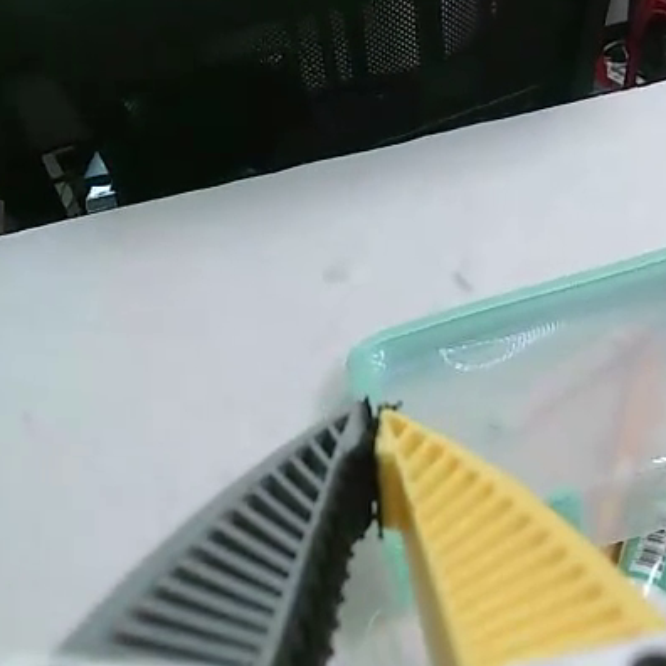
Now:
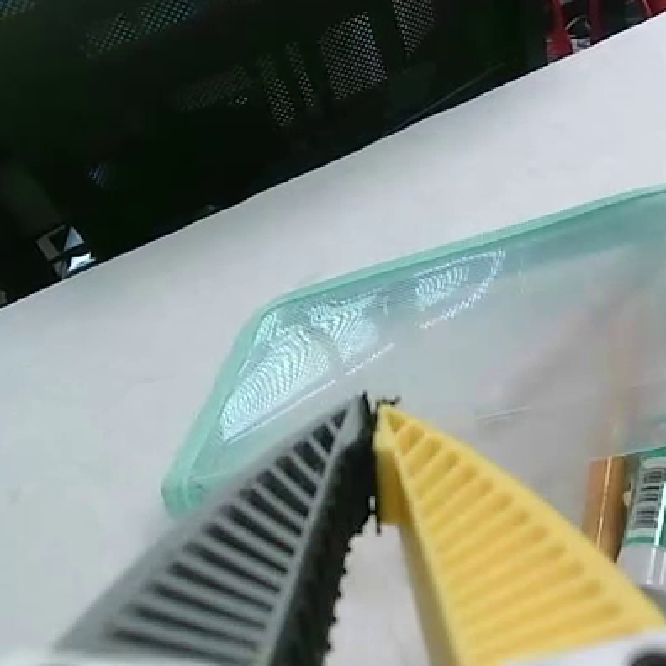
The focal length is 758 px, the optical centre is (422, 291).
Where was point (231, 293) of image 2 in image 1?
[264, 257]
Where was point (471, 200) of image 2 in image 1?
[511, 214]
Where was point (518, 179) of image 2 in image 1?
[560, 202]
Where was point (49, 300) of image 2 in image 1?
[80, 227]
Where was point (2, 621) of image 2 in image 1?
[5, 534]
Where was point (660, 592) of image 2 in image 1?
hidden
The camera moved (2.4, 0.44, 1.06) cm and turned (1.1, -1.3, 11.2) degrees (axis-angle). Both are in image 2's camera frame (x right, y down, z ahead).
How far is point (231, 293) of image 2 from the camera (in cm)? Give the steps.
Same point in image 1: (264, 257)
Lens distortion: small
Without the rotation = (264, 257) rotated by (-1.1, 1.3, -11.2) degrees = (280, 301)
Disparity in x = 280 - 231 = 49 px
Pixels from centre = 280 - 422 = -142 px
Depth = (focal length * move right - pixels from centre * move ahead) / disparity = (758 * 2.4 - (-142) * 1.06) / 49 = (1819.2 - (-150.52)) / 49 = 1969.72 / 49 = 40.2 cm
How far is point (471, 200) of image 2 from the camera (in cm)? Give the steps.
Same point in image 1: (511, 214)
Lens distortion: small
Without the rotation = (511, 214) rotated by (-1.1, 1.3, -11.2) degrees = (513, 211)
Disparity in x = 513 - 471 = 42 px
Pixels from centre = 513 - 422 = 91 px
Depth = (focal length * move right - pixels from centre * move ahead) / disparity = (758 * 2.4 - 91 * 1.06) / 42 = (1819.2 - 96.46) / 42 = 1722.74 / 42 = 41.0 cm
